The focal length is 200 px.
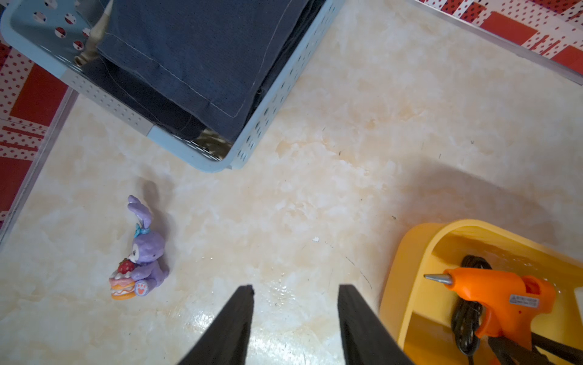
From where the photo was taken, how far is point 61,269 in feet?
0.742

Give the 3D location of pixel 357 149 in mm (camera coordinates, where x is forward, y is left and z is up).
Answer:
(253, -79, 35)

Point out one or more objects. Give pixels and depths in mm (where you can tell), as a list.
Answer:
- basket (267,110)
- toy rabbit (141,253): 201 mm

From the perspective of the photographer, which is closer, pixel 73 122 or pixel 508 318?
pixel 508 318

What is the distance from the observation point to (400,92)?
0.261m

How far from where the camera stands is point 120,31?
0.595 feet

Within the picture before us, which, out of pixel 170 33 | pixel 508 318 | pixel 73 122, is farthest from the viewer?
pixel 73 122

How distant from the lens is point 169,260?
233 millimetres

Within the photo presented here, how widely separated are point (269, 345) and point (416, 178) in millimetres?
256

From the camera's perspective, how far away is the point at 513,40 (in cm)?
29.6

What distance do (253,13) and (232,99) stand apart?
6.9 cm

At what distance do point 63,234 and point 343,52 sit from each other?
1.261 feet

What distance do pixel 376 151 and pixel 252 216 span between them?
0.552 feet

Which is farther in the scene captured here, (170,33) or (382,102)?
(382,102)

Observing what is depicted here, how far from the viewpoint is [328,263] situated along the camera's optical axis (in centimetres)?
24.3

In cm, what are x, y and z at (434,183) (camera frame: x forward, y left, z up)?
(25.6, -17.6, -0.4)

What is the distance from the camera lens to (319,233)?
0.244 metres

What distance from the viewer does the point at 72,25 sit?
7.34 inches
